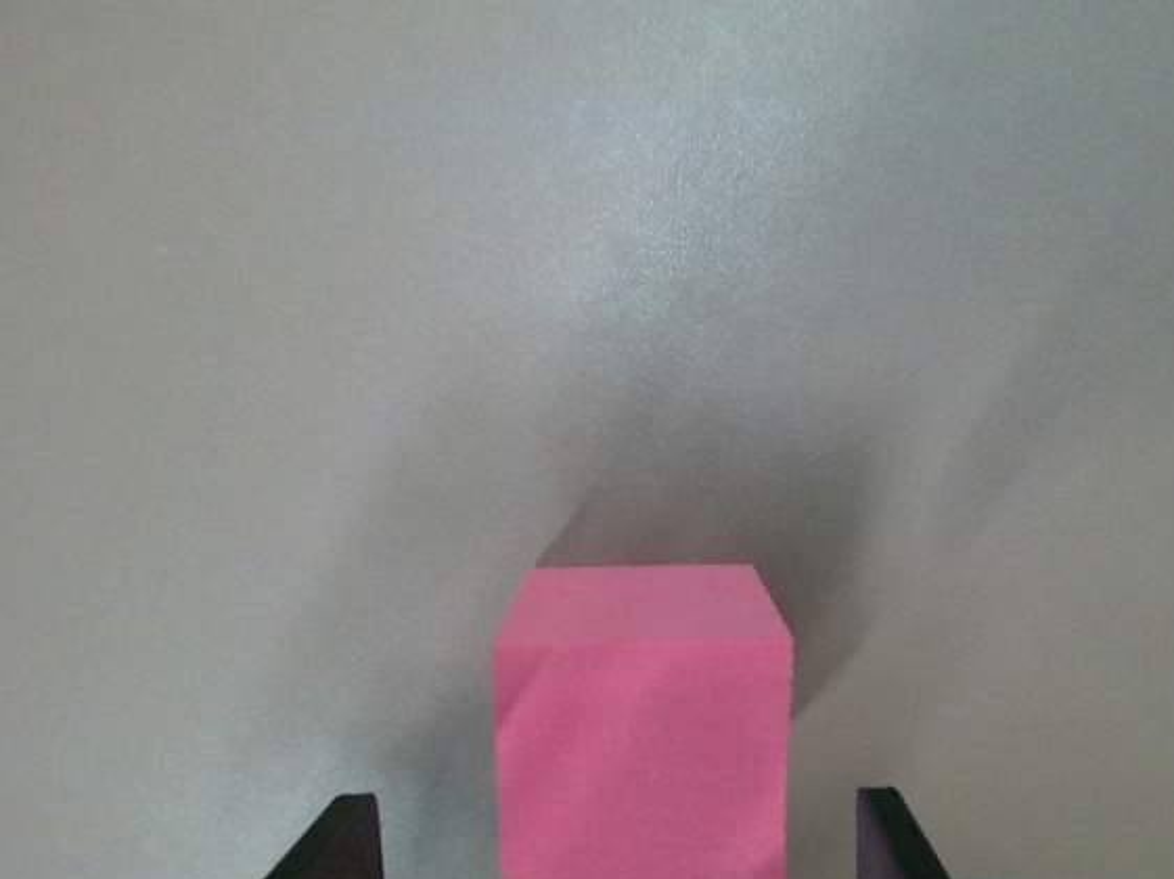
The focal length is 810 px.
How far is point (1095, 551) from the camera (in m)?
0.216
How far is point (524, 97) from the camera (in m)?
0.193
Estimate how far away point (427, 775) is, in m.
0.221
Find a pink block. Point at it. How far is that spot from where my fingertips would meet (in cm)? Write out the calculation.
Where the fingertips would meet: at (621, 800), depth ≈ 16.4 cm
Pink block: at (643, 679), depth ≈ 15.6 cm
Forward = object depth - fingertip depth = 15.6 - 16.4 = -0.8 cm
Right of the fingertips ≈ 0.5 cm
Down from the fingertips ≈ -2.6 cm
Total distance = sqrt(forward^2 + right^2 + down^2) = sqrt((-0.8)^2 + 0.5^2 + (-2.6)^2) = 2.8 cm
